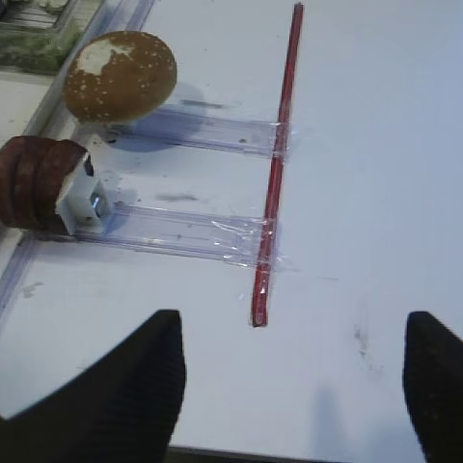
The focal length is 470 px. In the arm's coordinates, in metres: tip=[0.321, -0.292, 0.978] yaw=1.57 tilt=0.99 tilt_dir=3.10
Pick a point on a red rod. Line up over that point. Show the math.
Red rod: pixel (265, 255)
Going straight down, the gripper lands at: (267, 458)
Error right in the picture: about -0.007 m
Error up in the picture: about 0.135 m
Picture right, in the arm's axes = (cos(yaw), sin(yaw)) = (cos(1.57), sin(1.57)) = (0.001, 1.000)
Picture up, in the arm's axes = (-sin(yaw), cos(yaw)) = (-1.000, 0.001)
Move = error right * picture right + error up * picture up = -0.007 * (0.001, 1.000) + 0.135 * (-1.000, 0.001) = (-0.135, -0.007) m
New position = tip + move = (0.321, -0.292) + (-0.135, -0.007) = (0.186, -0.299) m
Distance to move = sqrt((-0.135)^2 + (-0.007)^2) = 0.135 m
Lined up before moving (within 0.02 m)? 0.135 >= 0.02, so no
